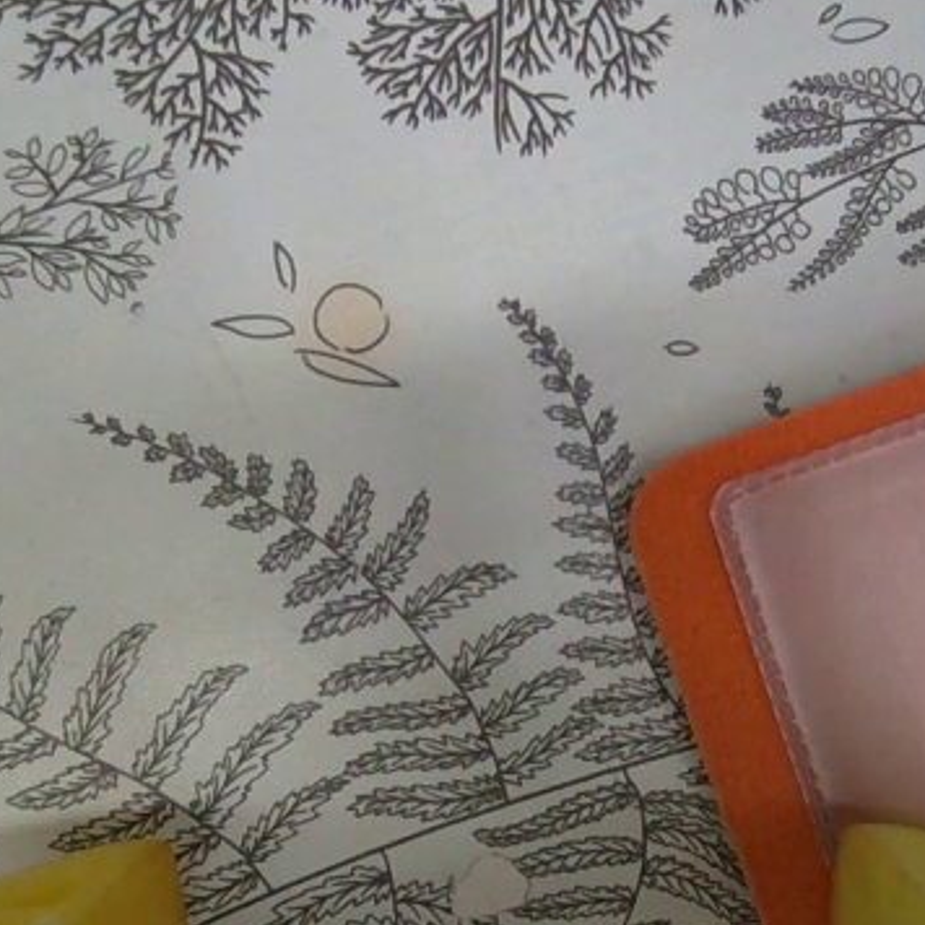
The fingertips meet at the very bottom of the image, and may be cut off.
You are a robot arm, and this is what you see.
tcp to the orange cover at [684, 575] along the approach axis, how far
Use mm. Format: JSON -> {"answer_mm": 17}
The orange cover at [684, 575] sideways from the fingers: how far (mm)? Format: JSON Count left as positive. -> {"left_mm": -17}
